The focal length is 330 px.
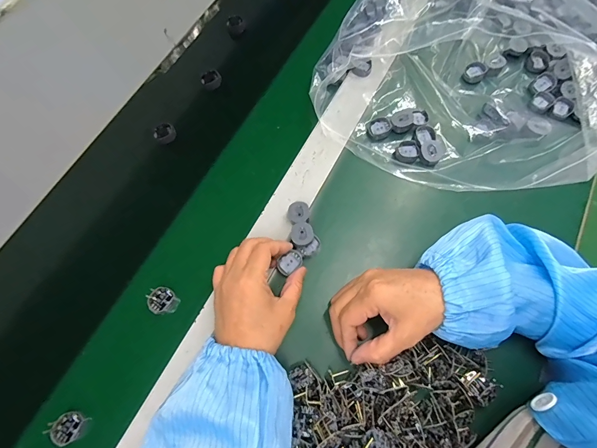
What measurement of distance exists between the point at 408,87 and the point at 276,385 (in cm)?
41.5

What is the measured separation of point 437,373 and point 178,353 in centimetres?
26.9

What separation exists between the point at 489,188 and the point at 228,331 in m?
0.348

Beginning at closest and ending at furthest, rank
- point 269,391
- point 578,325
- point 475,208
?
point 269,391 → point 578,325 → point 475,208

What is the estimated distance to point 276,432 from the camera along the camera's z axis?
264 millimetres

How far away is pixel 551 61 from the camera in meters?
0.461

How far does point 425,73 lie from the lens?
460 millimetres

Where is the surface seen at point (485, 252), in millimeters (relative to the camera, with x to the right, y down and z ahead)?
(165, 25, 294)

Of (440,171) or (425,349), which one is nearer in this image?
(425,349)

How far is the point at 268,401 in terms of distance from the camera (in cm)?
26.9

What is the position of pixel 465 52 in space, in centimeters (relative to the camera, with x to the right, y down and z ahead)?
(24.6, -25.3, 49.0)

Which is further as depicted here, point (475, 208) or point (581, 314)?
point (475, 208)

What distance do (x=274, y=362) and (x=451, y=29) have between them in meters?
0.501

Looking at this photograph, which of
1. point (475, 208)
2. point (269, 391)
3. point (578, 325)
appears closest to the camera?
point (269, 391)

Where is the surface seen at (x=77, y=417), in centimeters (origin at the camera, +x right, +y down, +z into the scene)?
(-22.6, 19.8, 34.0)

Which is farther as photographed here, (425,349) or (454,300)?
(425,349)

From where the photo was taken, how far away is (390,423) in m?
0.303

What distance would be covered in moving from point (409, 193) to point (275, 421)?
0.294 metres

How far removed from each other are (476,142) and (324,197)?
0.211 metres

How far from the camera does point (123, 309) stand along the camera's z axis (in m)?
0.395

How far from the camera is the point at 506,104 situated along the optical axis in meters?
0.426

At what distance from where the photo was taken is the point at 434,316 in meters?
0.291

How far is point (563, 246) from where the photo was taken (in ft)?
1.222
